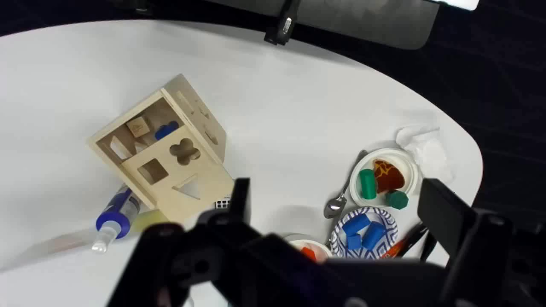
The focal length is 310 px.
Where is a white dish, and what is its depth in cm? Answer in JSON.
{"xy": [395, 156], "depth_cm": 66.4}
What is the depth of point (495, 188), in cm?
176.0
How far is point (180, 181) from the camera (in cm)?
49.6
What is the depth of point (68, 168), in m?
0.597
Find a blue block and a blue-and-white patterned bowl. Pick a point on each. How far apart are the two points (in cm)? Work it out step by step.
Blue block: at (359, 222), depth ≈ 69.5 cm
Blue-and-white patterned bowl: at (378, 215), depth ≈ 70.5 cm
Offset across the image ≈ 4.7 cm
Depth offset = 70.5 - 69.5 = 1.0 cm
Straight-line distance = √(offset across the image² + depth offset²) = √(4.7² + 1.0²) = 4.8 cm
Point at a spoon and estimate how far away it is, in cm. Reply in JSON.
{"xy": [334, 206], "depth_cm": 69.5}
